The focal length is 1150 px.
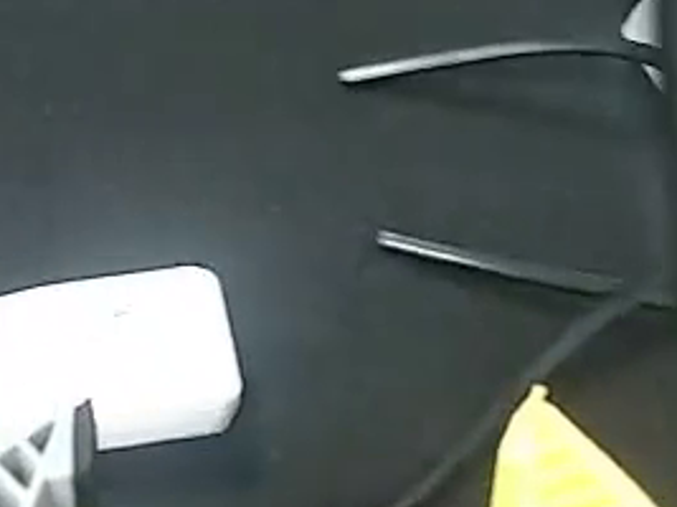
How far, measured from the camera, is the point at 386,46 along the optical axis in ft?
0.993

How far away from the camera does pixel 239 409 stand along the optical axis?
242 millimetres

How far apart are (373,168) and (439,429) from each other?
2.60 inches

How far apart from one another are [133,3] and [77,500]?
0.646 ft

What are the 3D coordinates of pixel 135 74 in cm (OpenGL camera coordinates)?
(-4.9, 4.4, -27.7)

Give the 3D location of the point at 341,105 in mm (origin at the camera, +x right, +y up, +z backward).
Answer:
(1, 37, -289)

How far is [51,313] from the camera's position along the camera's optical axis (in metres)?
0.219

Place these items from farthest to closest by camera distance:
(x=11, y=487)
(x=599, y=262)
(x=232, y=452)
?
(x=599, y=262), (x=232, y=452), (x=11, y=487)

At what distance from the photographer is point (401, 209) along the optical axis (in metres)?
0.279

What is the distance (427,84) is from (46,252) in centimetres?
10.9

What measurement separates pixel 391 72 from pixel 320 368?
86 millimetres

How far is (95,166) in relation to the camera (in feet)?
0.856

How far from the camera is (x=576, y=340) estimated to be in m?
0.274

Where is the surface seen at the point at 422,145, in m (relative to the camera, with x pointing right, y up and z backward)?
(0.020, 0.026, -0.290)

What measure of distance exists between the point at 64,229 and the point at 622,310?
0.427 feet

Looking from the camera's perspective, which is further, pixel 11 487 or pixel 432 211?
pixel 432 211

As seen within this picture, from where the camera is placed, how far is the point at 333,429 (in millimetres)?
246

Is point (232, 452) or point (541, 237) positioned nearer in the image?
point (232, 452)

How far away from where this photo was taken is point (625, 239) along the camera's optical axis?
0.293 meters

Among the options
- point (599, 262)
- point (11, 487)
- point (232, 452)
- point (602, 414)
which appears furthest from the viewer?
point (599, 262)

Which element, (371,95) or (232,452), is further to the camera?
(371,95)

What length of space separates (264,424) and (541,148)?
0.350ft

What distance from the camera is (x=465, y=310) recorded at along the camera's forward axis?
10.62 inches
